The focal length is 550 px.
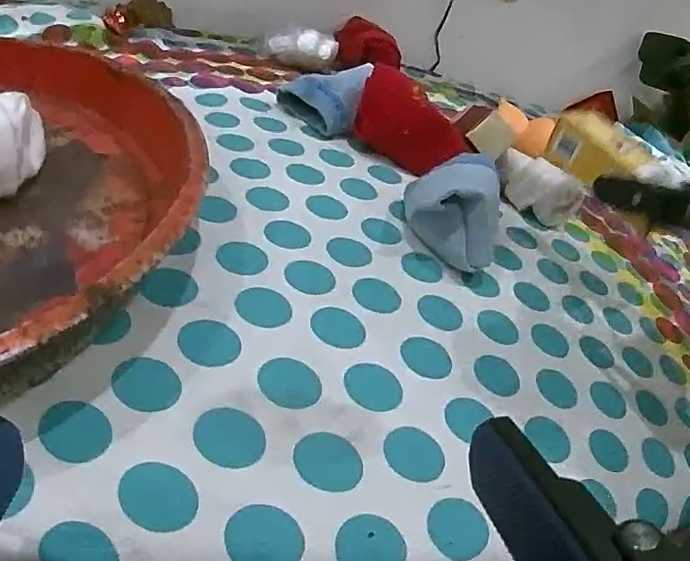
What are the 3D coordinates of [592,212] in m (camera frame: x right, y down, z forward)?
(0.215, -0.055, 0.437)

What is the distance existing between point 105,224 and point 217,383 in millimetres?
103

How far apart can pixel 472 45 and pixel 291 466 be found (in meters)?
0.56

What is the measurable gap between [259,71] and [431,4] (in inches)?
9.16

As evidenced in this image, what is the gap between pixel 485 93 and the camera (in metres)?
0.61

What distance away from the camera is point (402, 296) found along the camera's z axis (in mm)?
270

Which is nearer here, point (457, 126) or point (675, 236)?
point (457, 126)

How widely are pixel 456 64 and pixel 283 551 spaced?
0.59 metres

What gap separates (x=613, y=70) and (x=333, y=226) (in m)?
0.57

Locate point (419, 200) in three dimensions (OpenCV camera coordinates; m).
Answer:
(0.041, -0.043, 0.297)

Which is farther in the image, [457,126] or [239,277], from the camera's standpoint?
[457,126]

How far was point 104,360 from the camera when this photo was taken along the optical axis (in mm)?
185

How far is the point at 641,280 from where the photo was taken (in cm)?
37.1

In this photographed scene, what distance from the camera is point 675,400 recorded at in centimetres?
27.3

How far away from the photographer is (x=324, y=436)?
19.2cm

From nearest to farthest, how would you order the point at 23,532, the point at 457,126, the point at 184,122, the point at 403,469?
the point at 23,532
the point at 403,469
the point at 184,122
the point at 457,126

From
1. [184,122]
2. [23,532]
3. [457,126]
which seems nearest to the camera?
[23,532]

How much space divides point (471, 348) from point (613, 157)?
0.15m

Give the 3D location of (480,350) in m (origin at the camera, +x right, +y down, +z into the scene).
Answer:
(0.066, 0.033, 0.256)

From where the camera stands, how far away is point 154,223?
9.76 inches

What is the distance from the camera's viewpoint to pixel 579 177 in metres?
0.31

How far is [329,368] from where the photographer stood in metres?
0.22

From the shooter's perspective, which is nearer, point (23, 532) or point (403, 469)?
point (23, 532)
